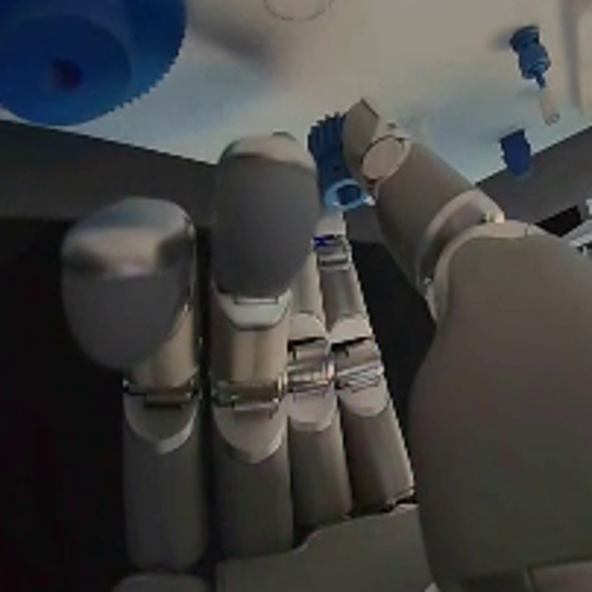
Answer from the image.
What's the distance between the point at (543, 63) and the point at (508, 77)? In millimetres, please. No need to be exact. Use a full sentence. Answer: The point at (543, 63) and the point at (508, 77) are 37 mm apart.
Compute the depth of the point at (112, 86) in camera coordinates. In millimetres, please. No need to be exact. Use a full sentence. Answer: The camera is separated from the point at (112, 86) by 92 mm.
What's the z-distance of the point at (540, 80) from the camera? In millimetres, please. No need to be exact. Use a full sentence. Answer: From the lens, the point at (540, 80) is about 130 mm away.
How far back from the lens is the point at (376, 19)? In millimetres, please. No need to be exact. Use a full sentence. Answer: Relative to the camera, the point at (376, 19) sits at a depth of 119 mm.
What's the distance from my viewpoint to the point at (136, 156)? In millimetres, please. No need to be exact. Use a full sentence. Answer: The distance from the camera to the point at (136, 156) comes out to 169 mm.
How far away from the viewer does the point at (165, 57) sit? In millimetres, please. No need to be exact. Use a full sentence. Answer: The estimated depth of the point at (165, 57) from the camera is 99 mm.
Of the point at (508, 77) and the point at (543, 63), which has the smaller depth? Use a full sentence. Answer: Of the point at (543, 63) and the point at (508, 77), the one nearer the lens is the point at (543, 63).
